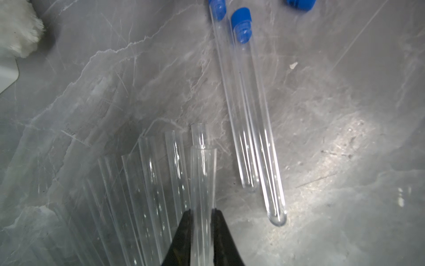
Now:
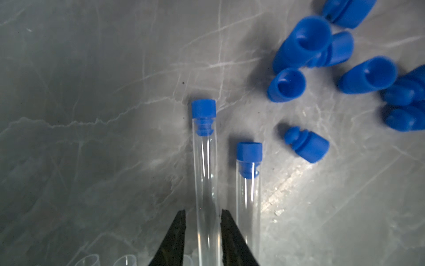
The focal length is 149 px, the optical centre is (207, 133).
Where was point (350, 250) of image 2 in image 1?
[367, 81]
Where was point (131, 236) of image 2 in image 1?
[175, 117]
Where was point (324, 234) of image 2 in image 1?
[338, 73]
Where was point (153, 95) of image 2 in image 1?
[182, 7]
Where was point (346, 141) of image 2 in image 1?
out of view
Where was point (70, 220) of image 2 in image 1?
[132, 116]
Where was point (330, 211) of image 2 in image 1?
[340, 52]
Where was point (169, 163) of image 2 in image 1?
[199, 52]
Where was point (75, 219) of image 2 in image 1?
[135, 114]
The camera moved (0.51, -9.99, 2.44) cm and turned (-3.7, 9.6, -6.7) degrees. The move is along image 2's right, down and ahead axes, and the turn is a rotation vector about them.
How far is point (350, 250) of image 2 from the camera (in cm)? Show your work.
Same point in image 1: (367, 81)
Lens distortion: small, but non-square pixels can throw off triangulation
Estimated depth ≈ 9.6 cm
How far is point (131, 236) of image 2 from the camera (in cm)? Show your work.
Same point in image 1: (175, 117)
Lens distortion: small, but non-square pixels can throw off triangulation
Estimated depth ≈ 11.0 cm
